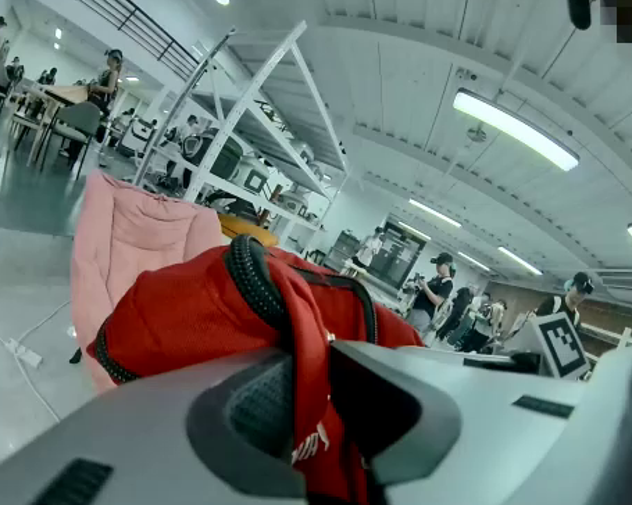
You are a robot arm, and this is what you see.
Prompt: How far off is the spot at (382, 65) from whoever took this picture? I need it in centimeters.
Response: approximately 164.2 centimeters

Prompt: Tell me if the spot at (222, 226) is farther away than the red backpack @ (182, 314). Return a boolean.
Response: true

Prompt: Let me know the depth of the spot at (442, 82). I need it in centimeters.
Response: approximately 145.9 centimeters

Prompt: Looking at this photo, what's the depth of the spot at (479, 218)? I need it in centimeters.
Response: approximately 366.0 centimeters

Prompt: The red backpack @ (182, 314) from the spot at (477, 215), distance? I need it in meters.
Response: approximately 4.954 meters

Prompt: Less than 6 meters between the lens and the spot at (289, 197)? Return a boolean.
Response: true

